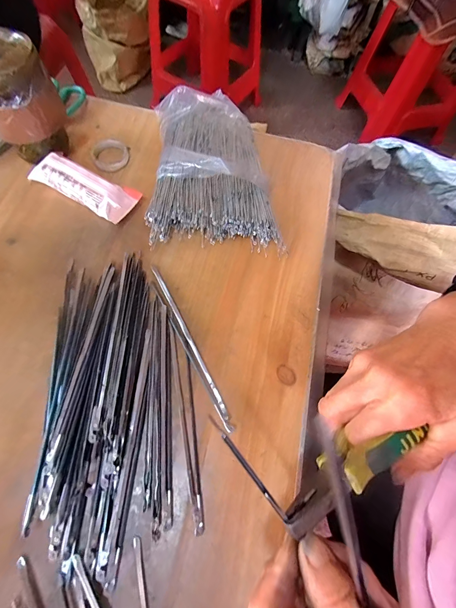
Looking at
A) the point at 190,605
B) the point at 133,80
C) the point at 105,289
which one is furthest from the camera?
the point at 133,80

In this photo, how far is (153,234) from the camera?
0.322 metres

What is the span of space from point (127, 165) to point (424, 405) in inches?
16.04

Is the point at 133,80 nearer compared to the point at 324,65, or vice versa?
the point at 133,80

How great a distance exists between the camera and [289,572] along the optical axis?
158 mm

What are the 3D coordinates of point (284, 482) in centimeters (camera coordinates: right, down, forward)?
(4.9, 15.4, 24.9)

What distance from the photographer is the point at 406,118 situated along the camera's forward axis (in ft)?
4.150

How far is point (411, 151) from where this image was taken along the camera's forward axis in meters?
0.572

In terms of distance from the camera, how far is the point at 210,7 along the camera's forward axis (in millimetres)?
971

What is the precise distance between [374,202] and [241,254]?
1.927ft

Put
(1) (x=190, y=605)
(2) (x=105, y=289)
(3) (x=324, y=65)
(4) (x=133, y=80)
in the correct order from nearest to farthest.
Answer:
(1) (x=190, y=605) → (2) (x=105, y=289) → (4) (x=133, y=80) → (3) (x=324, y=65)

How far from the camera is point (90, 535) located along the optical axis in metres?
0.220

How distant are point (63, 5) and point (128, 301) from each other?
2178mm

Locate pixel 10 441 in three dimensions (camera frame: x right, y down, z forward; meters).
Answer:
(-0.185, 0.117, 0.246)

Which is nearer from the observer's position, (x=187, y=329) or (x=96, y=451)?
(x=96, y=451)

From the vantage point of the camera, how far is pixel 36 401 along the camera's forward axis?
10.33 inches

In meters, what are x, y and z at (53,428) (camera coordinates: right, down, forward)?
(-0.141, 0.101, 0.234)

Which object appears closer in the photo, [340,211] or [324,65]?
[340,211]

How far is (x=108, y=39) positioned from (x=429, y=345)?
5.580 feet

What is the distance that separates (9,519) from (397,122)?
173.0 cm

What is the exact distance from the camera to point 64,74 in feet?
2.944

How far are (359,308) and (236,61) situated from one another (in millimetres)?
1340

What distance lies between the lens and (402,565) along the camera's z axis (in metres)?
0.264
